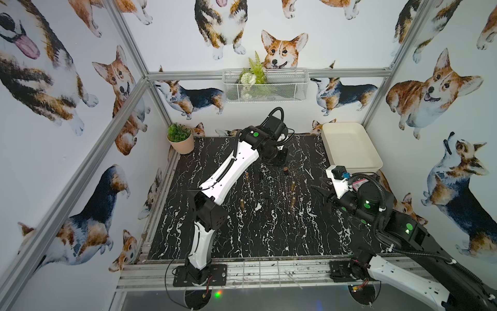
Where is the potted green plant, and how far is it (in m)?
(180, 136), 1.055 m
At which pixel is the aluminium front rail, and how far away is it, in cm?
(148, 277), 76.4 cm
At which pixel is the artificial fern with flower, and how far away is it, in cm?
(254, 75), 83.2 cm
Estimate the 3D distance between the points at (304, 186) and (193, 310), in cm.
68.4
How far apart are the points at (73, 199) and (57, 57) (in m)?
0.391
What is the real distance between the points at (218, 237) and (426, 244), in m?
0.712
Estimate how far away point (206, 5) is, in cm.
75.1
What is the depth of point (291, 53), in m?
0.898
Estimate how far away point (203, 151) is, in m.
1.172
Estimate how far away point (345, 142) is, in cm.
111.3
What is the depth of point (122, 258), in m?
0.768
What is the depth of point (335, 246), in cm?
82.3
